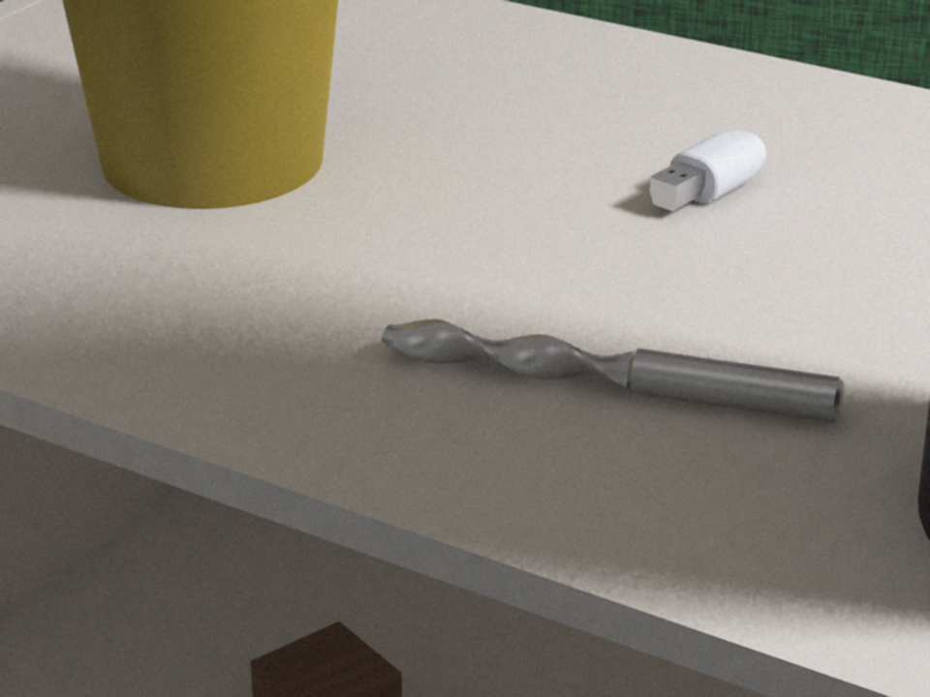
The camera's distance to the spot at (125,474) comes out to 76.4 centimetres.
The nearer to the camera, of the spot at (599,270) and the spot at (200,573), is the spot at (599,270).
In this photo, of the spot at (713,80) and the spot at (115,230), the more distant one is the spot at (713,80).
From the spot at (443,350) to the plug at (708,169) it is 10.1 centimetres.
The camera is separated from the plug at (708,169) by 53.1 centimetres.
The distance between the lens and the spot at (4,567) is 71.8 centimetres.
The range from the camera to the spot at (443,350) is 46.6 centimetres.
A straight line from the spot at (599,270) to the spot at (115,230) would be 11.7 centimetres long.
